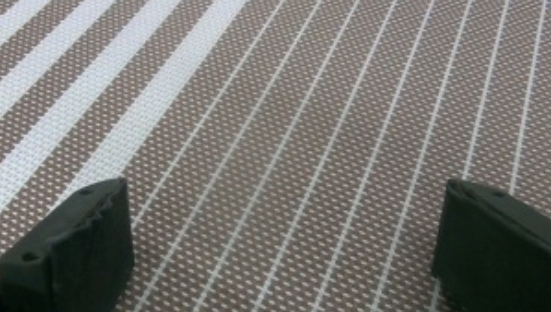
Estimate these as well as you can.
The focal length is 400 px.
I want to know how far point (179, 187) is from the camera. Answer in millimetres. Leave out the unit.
111
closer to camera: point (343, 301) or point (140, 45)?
point (343, 301)
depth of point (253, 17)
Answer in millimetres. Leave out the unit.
150
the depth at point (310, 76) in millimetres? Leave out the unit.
136
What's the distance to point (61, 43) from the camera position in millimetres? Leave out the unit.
137
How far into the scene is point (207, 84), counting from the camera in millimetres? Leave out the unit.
131
